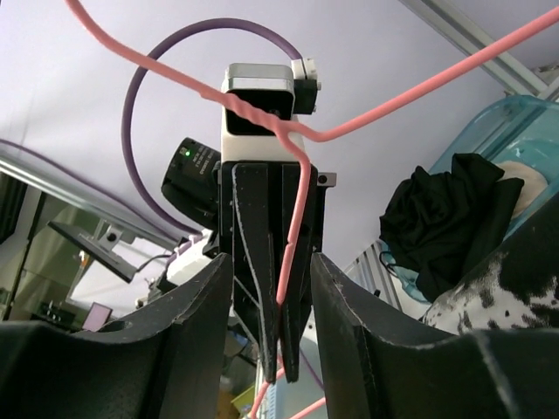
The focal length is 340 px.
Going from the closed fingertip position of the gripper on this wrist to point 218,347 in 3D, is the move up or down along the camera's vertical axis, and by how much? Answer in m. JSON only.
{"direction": "down", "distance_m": 0.024}

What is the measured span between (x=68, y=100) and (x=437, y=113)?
0.752 m

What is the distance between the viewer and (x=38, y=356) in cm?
3.3

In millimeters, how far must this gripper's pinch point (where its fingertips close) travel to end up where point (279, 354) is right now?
63

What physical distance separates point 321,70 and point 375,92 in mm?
113

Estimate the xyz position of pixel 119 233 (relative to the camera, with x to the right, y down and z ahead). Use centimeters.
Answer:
(-40.1, 5.3, 85.3)

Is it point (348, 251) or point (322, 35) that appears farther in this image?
point (348, 251)

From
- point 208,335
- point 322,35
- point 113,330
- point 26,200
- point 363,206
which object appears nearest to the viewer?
point 113,330

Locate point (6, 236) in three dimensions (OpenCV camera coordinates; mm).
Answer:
(-2989, 260, 3705)

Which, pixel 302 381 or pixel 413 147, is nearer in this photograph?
pixel 413 147

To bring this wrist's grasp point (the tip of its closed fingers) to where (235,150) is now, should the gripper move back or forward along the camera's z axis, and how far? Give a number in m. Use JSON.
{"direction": "forward", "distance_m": 0.075}

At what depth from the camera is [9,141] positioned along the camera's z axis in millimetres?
764

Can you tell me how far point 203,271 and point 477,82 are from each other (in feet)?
2.300

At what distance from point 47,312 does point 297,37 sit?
4861 millimetres

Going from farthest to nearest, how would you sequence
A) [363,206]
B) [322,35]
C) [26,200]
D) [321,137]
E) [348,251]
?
[26,200] → [348,251] → [363,206] → [322,35] → [321,137]

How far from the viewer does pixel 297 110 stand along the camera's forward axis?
0.223 meters

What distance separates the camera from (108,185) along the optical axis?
82.2 cm

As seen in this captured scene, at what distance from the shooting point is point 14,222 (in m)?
3.771

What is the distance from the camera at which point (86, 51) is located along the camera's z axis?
0.650 meters

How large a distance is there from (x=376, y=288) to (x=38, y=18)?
0.868 m

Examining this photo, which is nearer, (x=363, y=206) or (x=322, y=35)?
(x=322, y=35)

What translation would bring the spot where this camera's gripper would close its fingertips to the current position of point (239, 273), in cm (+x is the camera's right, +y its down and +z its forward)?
(-2.2, 2.0, 7.6)

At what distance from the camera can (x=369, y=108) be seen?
67.9cm

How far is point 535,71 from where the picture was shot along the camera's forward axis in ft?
1.989

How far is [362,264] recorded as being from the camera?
2.921 feet

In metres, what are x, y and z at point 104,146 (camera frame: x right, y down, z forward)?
(-0.392, -0.148, 0.761)

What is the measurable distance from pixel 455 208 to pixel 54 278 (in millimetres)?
4761
